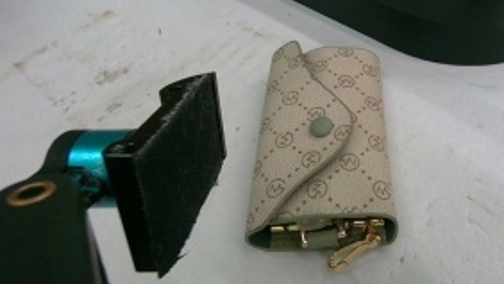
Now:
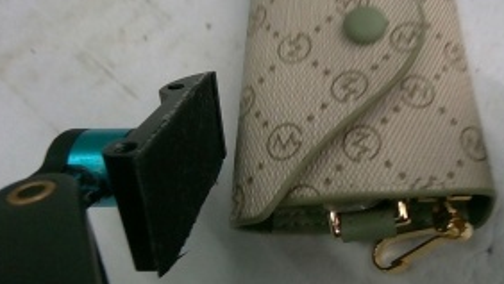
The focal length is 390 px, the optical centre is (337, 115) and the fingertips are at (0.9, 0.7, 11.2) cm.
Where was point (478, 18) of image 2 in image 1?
[403, 120]
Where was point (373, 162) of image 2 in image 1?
[322, 199]
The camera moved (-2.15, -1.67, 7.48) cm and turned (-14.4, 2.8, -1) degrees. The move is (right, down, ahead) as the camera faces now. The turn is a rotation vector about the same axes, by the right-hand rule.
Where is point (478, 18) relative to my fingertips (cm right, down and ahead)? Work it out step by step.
In image 1: (403, 120)
Lens distortion: small
Without the rotation = (403, 120) rotated by (14.4, -2.8, 1) degrees = (386, 22)
Shift in x = 386 - 478 = -92 px
Pixels from centre = 386 - 337 = 49 px
Depth = (focal length * move right - pixels from centre * move ahead) / shift = (390 * (-2.15) - 49 * 7.48) / (-92) = (-838.5 - 366.52) / (-92) = -1205.02 / (-92) = 13.1 cm
Right of the camera = (x - centre x) * depth / focal length = (478 - 337) * 13.1 / 390 = 4.7 cm
Down from the camera = (y - centre y) * depth / focal length = (18 - 115) * 13.1 / 390 = -3.3 cm
From the fingertips = (right, down, depth) - fingertips = (4.7, -3.3, 13.1) - (0.9, 0.7, 11.2) = (3.8, -4.0, 1.9) cm
Is that point where the fingertips would close? no
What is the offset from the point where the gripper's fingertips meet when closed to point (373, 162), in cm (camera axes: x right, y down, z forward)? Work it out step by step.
In image 1: (322, 199)
Lens distortion: small
Without the rotation = (322, 199) rotated by (14.4, -2.8, 1) degrees = (303, 99)
Shift in x = 303 - 373 = -70 px
Pixels from centre = 303 - 337 = -34 px
Depth = (focal length * move right - pixels from centre * move ahead) / shift = (390 * (-2.15) - (-34) * 7.48) / (-70) = (-838.5 - (-254.32)) / (-70) = -584.18 / (-70) = 8.3 cm
Right of the camera = (x - centre x) * depth / focal length = (373 - 337) * 8.3 / 390 = 0.8 cm
Down from the camera = (y - centre y) * depth / focal length = (162 - 115) * 8.3 / 390 = 1.0 cm
From the fingertips = (right, down, depth) - fingertips = (0.8, 1.0, 8.3) - (0.9, 0.7, 11.2) = (-0.1, 0.3, -2.9) cm
Is that point where the fingertips would close? maybe
